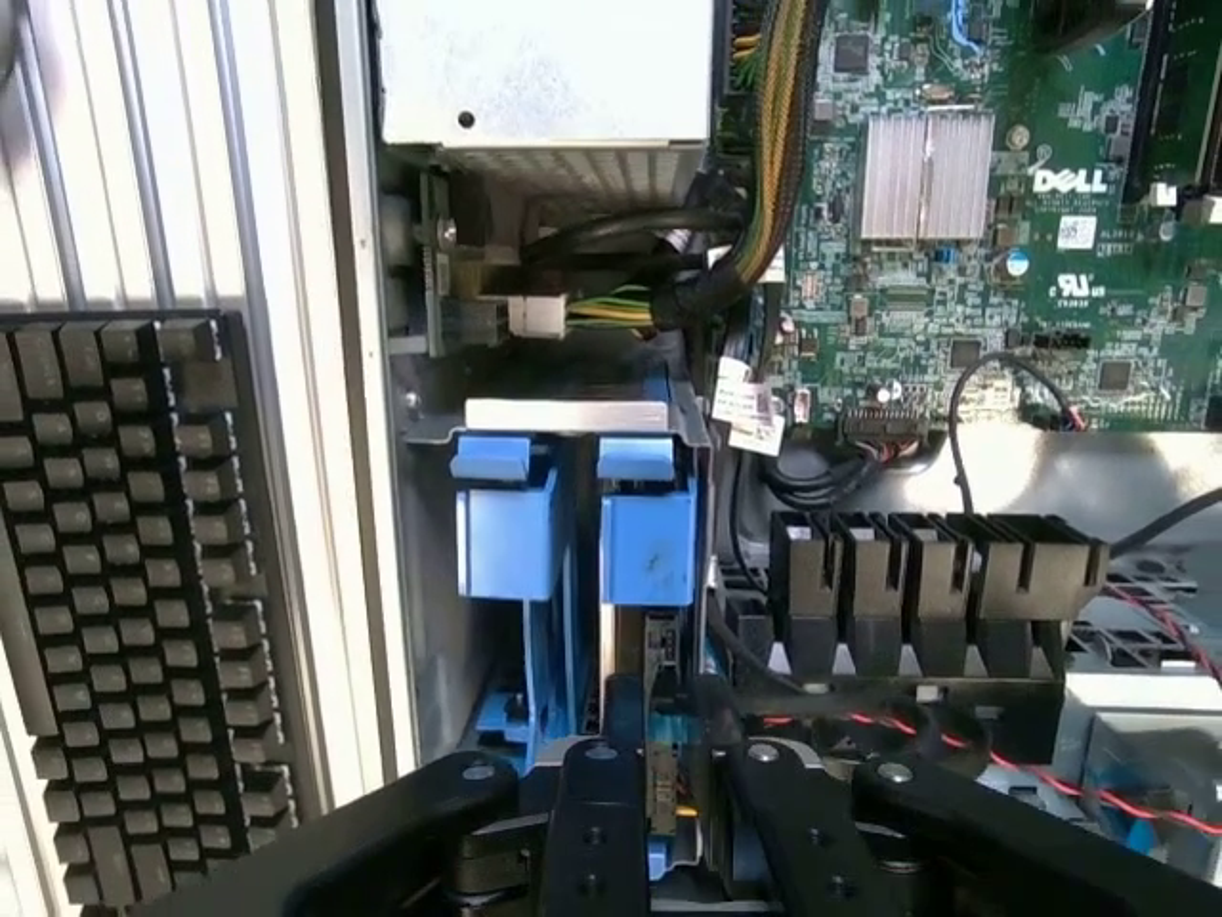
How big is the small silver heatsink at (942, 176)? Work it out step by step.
Actual size ≈ 4.4 cm
Edge pixels: (863, 176), (988, 176)
Apparent size = 988 - 863 = 125 px
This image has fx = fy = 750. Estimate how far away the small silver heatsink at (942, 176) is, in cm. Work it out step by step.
Distance from the camera = focal length · actual size / apparent size = 750 · 4.4 / 125 = 26.4 cm
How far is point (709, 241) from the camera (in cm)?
29.5
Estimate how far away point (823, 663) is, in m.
0.239
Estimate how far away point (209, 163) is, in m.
0.311
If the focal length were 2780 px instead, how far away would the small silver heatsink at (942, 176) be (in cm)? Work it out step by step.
Distance from the camera = focal length · actual size / apparent size = 2780 · 4.4 / 125 = 97.9 cm
